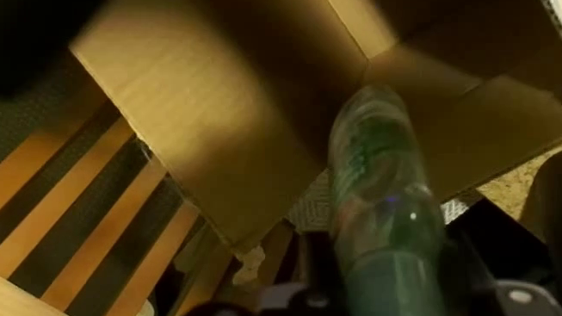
1. Which is closest to the camera between the open box near <205, 123> and the bottle near <381, 174>?
The bottle.
2. Let me know the depth of pixel <382, 113>.
215 mm.
3. Tell me how far into the scene pixel <411, 274> sits, measured from the camera.
145 mm.
4. Is pixel <312, 156> more than 300 mm from where the picture was taken? Reply YES or NO.
YES.
5. How distant is pixel <186, 100> from pixel <312, 156>?
102 mm.
